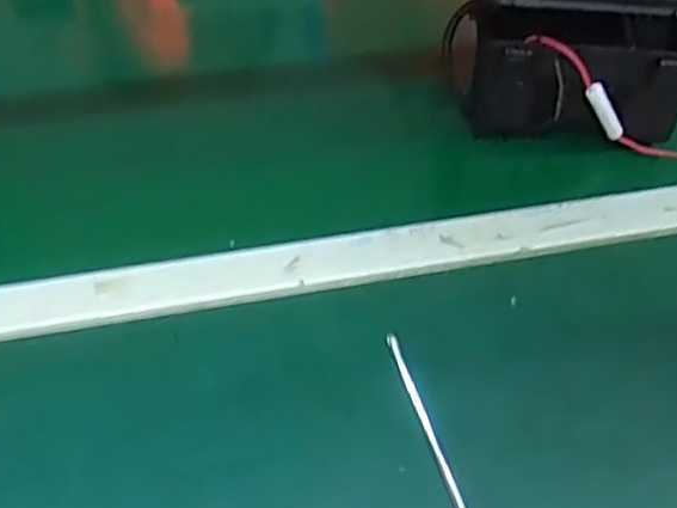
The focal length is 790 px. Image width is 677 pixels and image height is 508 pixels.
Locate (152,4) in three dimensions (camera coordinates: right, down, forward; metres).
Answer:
(-0.294, -0.388, 1.285)

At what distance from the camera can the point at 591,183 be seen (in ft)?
2.294

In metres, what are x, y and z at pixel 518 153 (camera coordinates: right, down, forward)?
(0.154, -0.084, 0.690)

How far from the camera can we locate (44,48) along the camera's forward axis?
101.0cm

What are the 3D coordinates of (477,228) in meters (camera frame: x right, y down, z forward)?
(0.104, -0.017, 0.598)

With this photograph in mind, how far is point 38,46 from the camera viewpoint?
39.50 inches

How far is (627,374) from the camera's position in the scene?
20.64 inches

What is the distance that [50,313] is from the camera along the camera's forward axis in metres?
0.541

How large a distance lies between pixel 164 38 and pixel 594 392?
3.297ft

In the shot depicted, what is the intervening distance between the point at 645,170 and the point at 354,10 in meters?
0.490

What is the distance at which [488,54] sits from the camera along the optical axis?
2.058 feet

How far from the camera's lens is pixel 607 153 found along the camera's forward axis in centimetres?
67.0

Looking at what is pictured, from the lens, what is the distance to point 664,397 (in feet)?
1.675

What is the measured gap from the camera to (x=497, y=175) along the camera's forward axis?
0.715 metres
